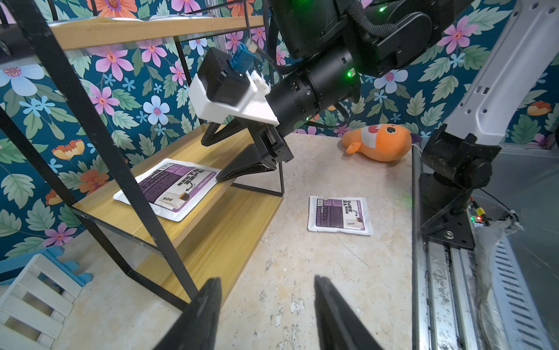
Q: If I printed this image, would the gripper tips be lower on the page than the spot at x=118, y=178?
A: Yes
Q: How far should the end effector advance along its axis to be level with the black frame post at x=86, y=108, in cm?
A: 6.7 centimetres
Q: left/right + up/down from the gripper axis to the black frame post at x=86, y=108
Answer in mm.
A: Left 117 millimetres, up 68 millimetres
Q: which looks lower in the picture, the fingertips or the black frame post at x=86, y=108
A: The fingertips
